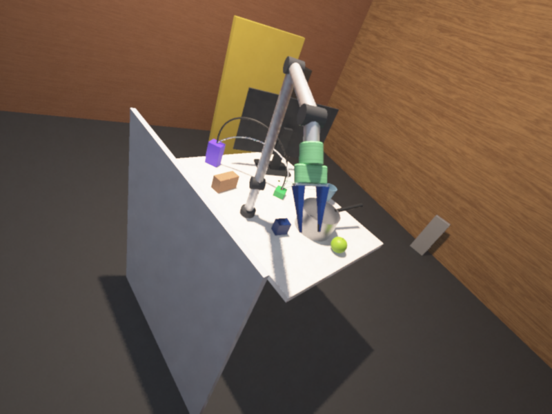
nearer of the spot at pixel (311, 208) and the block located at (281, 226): block located at (281, 226)
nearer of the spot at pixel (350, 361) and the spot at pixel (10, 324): spot at pixel (10, 324)
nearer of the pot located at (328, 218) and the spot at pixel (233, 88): pot located at (328, 218)
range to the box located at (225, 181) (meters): 1.37
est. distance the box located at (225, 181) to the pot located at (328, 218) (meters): 0.56
